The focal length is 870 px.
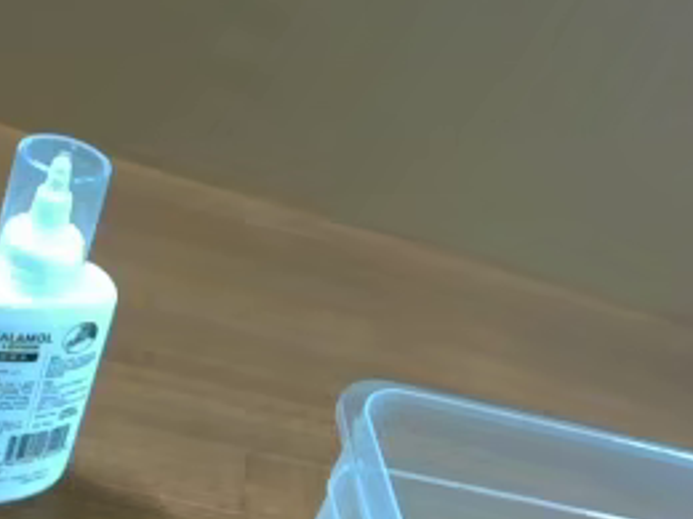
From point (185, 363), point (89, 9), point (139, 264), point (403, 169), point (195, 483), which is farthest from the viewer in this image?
point (403, 169)

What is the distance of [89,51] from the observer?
0.56 metres

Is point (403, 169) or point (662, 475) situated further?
point (403, 169)

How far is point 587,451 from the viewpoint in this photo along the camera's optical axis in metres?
0.31

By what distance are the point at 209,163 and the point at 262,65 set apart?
80 millimetres

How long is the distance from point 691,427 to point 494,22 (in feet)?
0.93

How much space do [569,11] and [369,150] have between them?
0.15 meters

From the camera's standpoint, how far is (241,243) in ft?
1.83

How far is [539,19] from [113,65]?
28.1 cm

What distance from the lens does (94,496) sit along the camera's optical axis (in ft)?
1.06

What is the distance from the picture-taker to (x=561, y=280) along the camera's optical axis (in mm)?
713

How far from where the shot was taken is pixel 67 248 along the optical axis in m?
0.26

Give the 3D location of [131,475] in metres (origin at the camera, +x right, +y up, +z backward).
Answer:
(-0.087, -0.088, -0.342)

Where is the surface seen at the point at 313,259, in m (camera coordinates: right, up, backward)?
(-0.025, 0.000, -0.579)

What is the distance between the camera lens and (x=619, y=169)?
0.67 meters

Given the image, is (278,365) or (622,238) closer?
(278,365)

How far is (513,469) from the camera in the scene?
310 millimetres

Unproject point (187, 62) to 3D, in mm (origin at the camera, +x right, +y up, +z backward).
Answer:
(-108, 133, -576)

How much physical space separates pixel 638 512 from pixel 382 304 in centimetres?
25.7

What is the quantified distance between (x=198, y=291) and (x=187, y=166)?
0.512 feet

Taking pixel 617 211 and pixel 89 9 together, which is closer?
pixel 89 9

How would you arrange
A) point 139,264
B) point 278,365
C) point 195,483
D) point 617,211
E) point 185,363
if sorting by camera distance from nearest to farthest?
1. point 195,483
2. point 185,363
3. point 278,365
4. point 139,264
5. point 617,211

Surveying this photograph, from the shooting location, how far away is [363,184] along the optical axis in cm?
64.4
